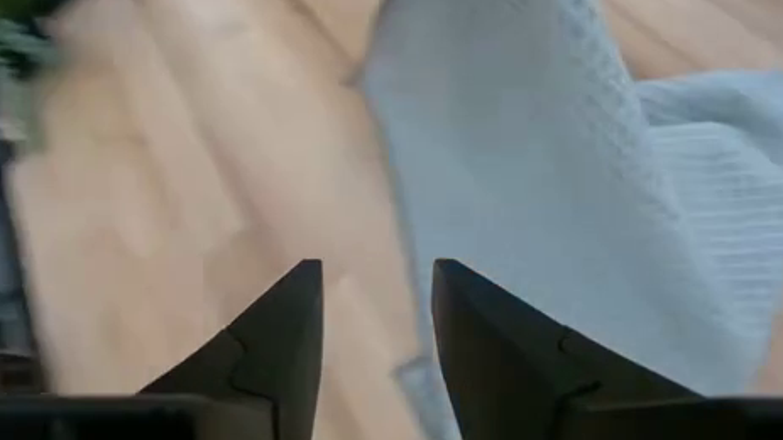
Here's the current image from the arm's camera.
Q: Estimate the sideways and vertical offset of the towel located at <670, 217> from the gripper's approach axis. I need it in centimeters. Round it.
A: Right: 14 cm, down: 4 cm
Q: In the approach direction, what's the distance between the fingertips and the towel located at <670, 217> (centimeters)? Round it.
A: 13 cm
